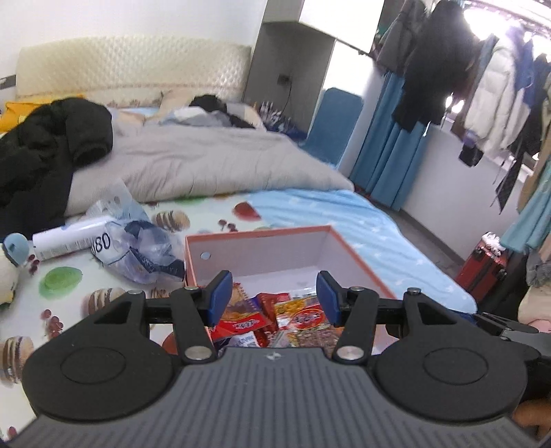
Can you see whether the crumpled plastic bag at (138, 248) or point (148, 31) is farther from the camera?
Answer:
It's point (148, 31).
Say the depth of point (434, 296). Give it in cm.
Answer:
It's roughly 57.6 cm from the lens.
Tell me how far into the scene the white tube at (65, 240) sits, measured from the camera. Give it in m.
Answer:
Roughly 0.402 m from the viewpoint.
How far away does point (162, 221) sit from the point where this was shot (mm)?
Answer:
Close to 602 mm.
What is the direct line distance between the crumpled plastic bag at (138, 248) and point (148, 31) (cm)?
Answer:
roughly 172.0 cm
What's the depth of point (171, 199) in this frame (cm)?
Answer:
Approximately 68.7 cm.
